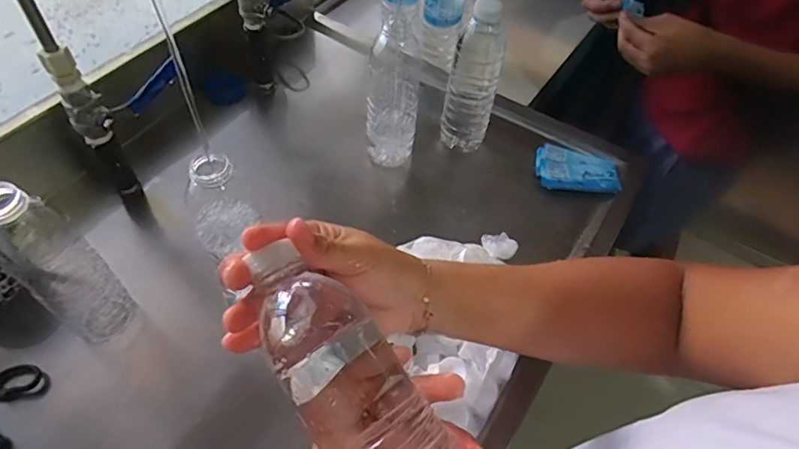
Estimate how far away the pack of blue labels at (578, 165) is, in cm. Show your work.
Edges: (534, 165), (618, 171)
Real size ~ 11.3 cm
Size in pixels = sqrt((618 - 534)**2 + (171 - 165)**2) = 84 px
Focal length ~ 520 px
Depth = focal length * real size / size in pixels = 520 * 11.3 / 84 = 70.0 cm
